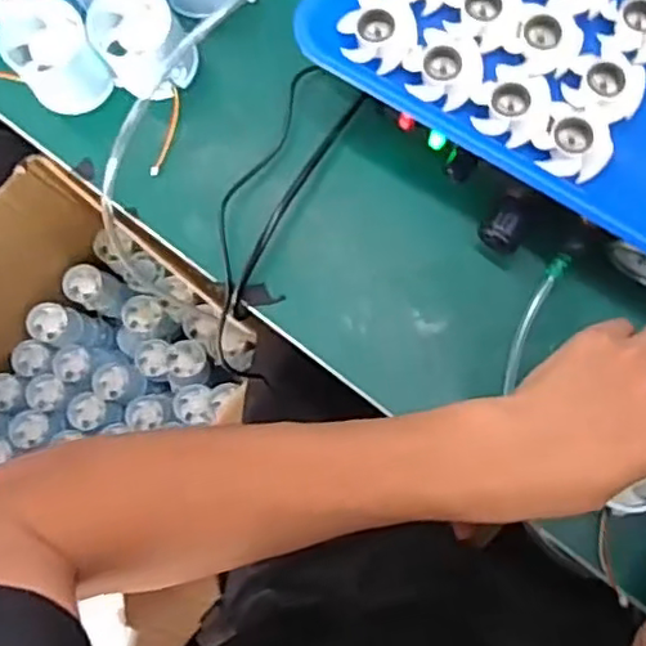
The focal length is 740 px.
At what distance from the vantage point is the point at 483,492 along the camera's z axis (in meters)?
0.324

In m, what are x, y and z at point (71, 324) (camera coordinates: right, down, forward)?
(-0.335, 0.001, 1.072)

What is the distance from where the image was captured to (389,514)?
33.7 centimetres

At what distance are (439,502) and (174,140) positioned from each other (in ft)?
1.015

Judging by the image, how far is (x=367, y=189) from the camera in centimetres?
48.7

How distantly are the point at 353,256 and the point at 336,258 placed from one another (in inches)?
0.43

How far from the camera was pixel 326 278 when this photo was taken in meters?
0.486

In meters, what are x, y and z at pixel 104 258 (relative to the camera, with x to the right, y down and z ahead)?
(-0.289, -0.091, 1.060)

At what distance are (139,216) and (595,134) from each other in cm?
29.5

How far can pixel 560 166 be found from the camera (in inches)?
15.65

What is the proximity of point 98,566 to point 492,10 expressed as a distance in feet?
1.159

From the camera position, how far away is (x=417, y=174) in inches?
18.96

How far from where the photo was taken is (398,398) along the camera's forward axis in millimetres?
463

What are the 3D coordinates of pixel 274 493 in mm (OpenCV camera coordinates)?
(-19, 78, 347)

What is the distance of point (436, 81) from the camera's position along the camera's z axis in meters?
0.414

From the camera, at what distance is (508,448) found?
32.4 cm
